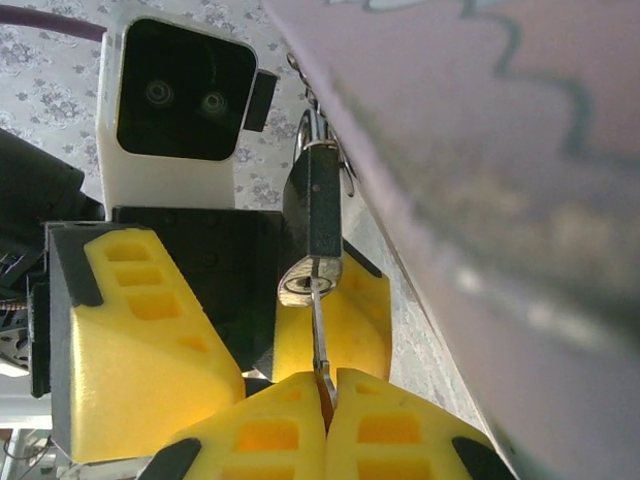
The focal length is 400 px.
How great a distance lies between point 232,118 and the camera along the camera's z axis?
146 mm

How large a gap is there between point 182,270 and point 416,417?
10.7 centimetres

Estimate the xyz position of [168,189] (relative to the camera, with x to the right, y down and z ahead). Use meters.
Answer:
(-0.055, -0.018, 0.147)

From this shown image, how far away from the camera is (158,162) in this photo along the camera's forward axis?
14.2 cm

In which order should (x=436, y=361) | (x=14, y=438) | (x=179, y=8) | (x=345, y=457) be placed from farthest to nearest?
(x=14, y=438) → (x=179, y=8) → (x=436, y=361) → (x=345, y=457)

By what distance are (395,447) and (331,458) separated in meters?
0.01

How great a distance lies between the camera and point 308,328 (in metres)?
0.13

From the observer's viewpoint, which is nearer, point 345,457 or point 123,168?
point 345,457

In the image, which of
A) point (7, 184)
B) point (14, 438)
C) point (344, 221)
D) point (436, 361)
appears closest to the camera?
point (7, 184)

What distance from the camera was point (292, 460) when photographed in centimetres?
5.8

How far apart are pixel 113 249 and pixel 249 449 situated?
6.6 cm

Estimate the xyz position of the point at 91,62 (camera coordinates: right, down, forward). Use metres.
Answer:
(-0.329, -0.256, 0.576)

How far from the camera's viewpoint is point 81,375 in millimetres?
81

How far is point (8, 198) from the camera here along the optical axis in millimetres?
169

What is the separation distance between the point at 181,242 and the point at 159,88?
53mm

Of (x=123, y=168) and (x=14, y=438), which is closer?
(x=123, y=168)

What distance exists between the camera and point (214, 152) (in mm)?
149

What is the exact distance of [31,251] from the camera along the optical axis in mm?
179

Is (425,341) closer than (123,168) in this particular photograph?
No

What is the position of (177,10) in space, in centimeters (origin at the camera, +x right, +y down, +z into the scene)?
(-20.9, -33.5, 58.4)

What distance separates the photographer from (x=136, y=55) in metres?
0.12

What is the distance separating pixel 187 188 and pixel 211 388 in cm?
9.0
